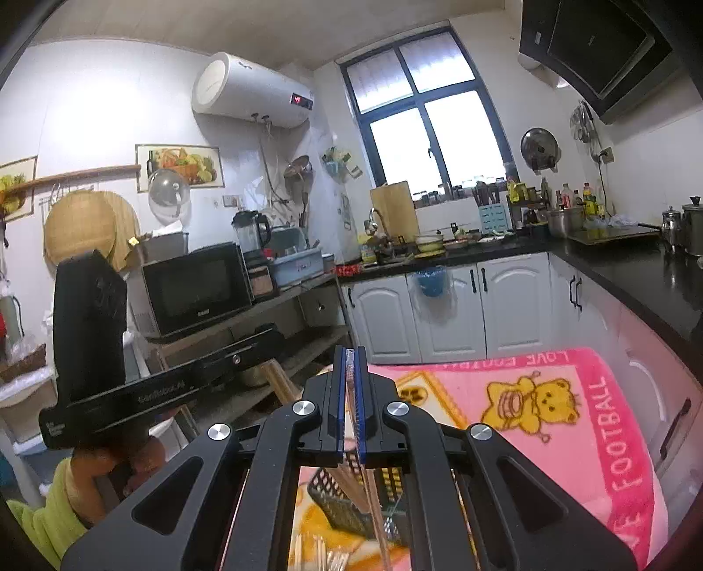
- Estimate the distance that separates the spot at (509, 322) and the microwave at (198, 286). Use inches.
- 58.6 inches
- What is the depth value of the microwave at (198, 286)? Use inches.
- 34.0 inches
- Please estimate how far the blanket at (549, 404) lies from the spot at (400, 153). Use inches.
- 80.5 inches
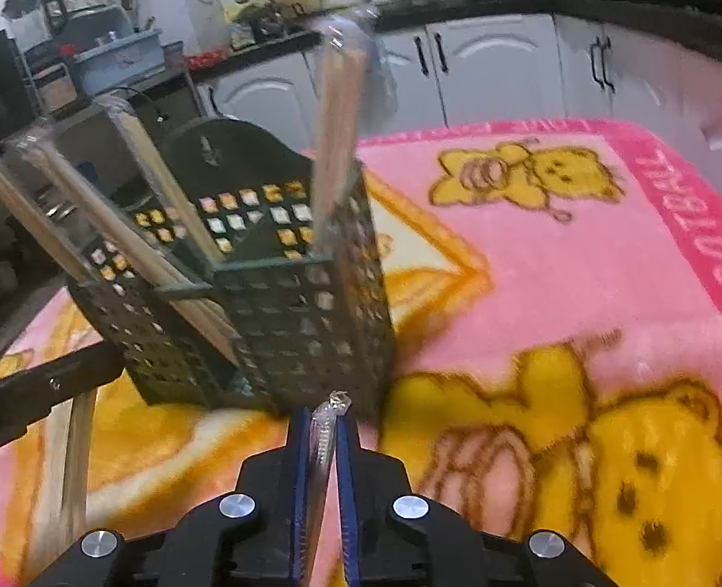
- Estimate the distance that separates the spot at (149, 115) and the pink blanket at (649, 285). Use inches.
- 68.6 inches
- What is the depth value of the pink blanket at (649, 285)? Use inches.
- 10.5 inches
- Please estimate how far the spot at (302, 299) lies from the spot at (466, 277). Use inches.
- 6.5 inches
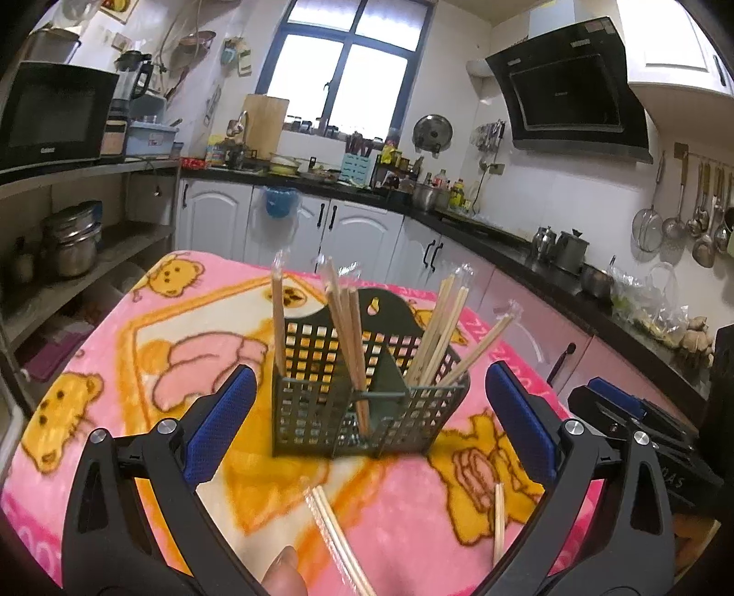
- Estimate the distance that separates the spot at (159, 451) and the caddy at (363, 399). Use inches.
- 7.3 inches
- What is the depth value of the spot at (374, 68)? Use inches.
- 64.9 inches
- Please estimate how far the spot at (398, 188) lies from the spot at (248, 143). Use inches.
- 41.8 inches
